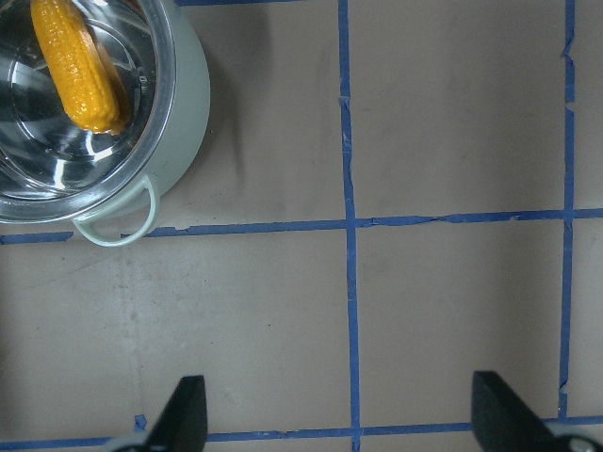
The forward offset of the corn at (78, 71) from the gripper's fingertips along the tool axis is 23 centimeters.
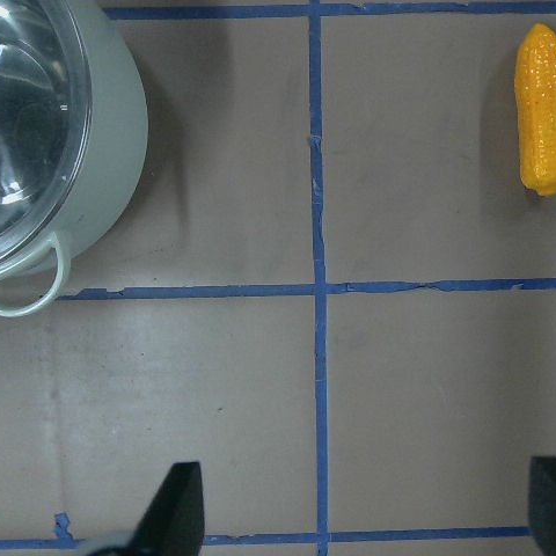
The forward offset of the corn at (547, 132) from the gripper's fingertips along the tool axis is 28 centimeters.
